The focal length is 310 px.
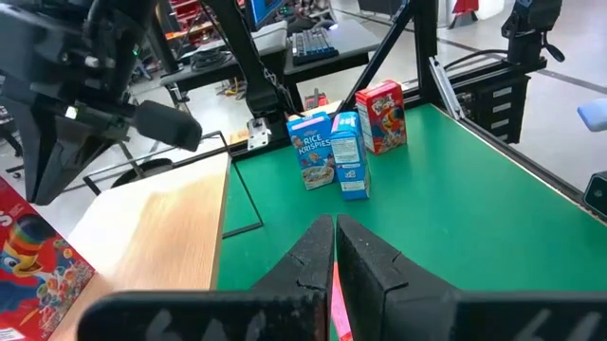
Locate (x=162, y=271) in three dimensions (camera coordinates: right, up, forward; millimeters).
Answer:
(-127, -87, 271)

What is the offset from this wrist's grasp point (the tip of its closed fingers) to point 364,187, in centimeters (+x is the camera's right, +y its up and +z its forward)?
(8.2, -0.2, 37.5)

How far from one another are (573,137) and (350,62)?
159.8cm

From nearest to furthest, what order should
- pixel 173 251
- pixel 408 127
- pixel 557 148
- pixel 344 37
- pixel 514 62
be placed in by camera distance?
pixel 173 251 → pixel 408 127 → pixel 514 62 → pixel 344 37 → pixel 557 148

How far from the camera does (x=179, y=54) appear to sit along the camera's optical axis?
1.17 metres

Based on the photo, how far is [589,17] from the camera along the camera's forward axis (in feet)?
10.45

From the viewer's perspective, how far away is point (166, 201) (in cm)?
36.9

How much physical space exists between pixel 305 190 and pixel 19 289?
1.318ft

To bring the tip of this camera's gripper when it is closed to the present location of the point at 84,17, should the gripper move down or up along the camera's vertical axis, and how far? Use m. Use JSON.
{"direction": "up", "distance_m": 0.132}

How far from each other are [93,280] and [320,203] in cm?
33.2

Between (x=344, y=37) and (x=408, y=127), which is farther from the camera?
(x=344, y=37)

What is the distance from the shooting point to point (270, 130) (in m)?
0.73

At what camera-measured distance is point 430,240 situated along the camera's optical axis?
0.40 metres

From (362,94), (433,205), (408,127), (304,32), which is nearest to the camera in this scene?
(433,205)

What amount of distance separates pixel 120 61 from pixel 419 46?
0.60m

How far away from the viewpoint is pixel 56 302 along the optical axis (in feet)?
0.84

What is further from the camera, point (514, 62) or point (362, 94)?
point (514, 62)

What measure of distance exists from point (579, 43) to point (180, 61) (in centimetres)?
347.1

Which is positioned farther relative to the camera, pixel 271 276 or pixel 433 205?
pixel 433 205

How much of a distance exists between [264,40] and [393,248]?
4.027 ft

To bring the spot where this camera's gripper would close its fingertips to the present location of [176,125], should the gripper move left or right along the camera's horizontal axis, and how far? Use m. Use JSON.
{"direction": "left", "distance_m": 0.105}

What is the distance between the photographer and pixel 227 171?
397 millimetres

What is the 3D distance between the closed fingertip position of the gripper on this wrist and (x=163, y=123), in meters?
0.17

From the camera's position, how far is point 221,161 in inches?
16.41

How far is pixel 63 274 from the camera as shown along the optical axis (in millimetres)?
269

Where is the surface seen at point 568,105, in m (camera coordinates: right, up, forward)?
(1.778, 0.461, 2.060)

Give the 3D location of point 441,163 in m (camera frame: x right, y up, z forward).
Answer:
(0.232, 0.018, 0.527)
